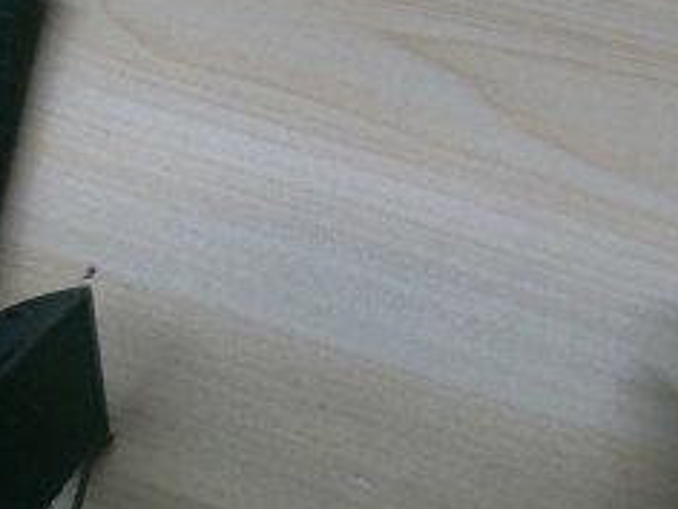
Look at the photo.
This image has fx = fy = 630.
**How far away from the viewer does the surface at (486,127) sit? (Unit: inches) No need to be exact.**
5 inches

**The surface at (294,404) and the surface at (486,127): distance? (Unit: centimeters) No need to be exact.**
7 centimeters

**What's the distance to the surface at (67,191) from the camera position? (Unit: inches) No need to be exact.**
5 inches

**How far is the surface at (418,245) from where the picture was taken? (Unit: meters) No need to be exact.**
0.11 meters

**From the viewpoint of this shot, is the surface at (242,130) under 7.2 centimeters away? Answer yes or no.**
No

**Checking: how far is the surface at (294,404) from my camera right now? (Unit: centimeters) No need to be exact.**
10 centimeters

